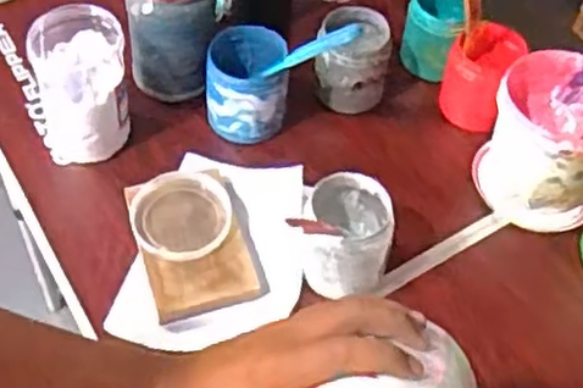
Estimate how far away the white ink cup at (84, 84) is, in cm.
88.0
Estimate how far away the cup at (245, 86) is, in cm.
92.3
